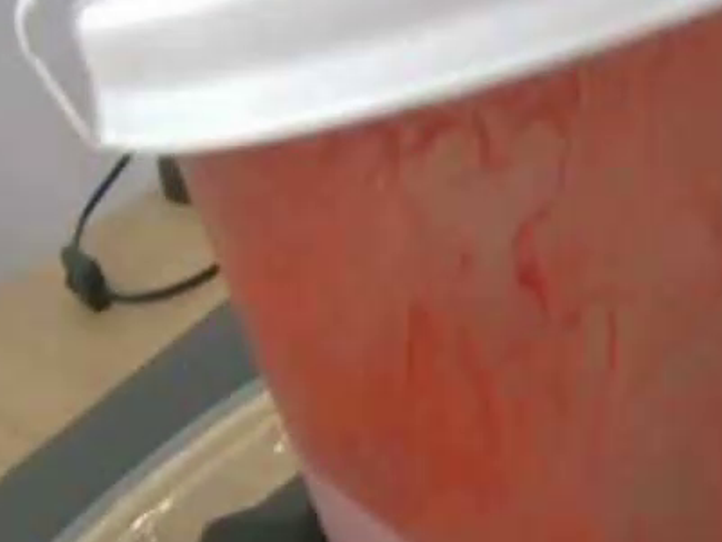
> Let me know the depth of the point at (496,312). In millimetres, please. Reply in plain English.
In camera coordinates, the point at (496,312) has a depth of 68 millimeters.
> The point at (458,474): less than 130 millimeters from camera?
yes
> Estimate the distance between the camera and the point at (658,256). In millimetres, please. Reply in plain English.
The point at (658,256) lies at roughly 65 millimeters from the camera.
